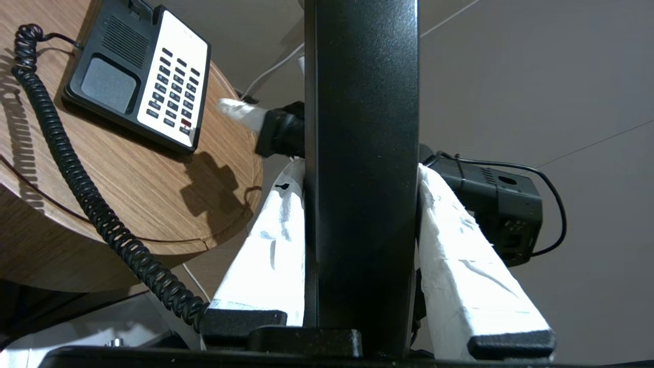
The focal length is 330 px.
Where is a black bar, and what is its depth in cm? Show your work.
Position in the image: (359, 32)
Edge pixels: (305, 178), (416, 178)
Span in pixels = 416 - 305 = 111 px
Physical span ≈ 3.7 cm
Depth = focal length · physical span / span in pixels = 330 · 3.7 / 111 = 11.0 cm
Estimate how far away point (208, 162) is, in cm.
48.5
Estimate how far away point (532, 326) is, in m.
0.070
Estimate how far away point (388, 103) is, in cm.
10.6
